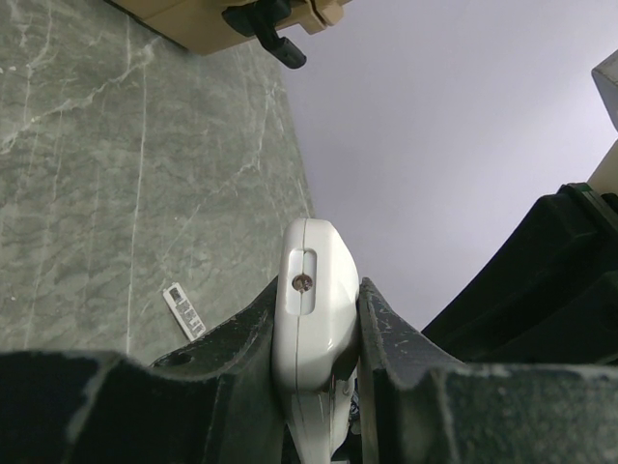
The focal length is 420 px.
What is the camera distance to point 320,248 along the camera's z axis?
0.352 feet

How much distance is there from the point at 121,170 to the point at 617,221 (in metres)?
0.37

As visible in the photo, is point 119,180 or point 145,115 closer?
point 119,180

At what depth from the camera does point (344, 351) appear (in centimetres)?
9.9

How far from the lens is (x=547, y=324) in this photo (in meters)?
0.13

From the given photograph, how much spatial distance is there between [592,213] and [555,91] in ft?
2.13

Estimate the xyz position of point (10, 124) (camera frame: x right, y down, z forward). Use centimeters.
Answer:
(-20.4, -7.4, 30.2)

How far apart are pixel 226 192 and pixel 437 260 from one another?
1.354 feet

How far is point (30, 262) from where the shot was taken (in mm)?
292

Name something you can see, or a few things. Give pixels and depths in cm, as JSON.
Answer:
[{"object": "remote control", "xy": [316, 301], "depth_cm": 10.0}]

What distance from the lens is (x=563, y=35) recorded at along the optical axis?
646 millimetres

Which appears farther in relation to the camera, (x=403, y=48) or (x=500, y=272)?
(x=403, y=48)

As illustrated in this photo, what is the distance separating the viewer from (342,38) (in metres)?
0.79

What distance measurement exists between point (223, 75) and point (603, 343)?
1.881 ft

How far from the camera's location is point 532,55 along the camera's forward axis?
0.67m

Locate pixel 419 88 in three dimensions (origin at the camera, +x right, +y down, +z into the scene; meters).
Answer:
(0.201, -0.259, 0.740)

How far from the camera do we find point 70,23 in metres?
0.37

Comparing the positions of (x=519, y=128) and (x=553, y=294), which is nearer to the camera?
(x=553, y=294)
